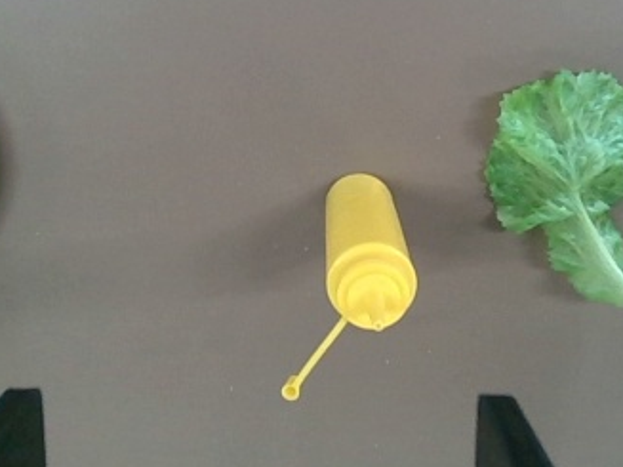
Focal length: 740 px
If the green lettuce leaf slid straight toward the gripper, which way would it move across this image, left or right?
Left
Turning the picture a quarter turn counterclockwise, is the green lettuce leaf then above or below the yellow squeeze bottle located at (372, 277)?
Above
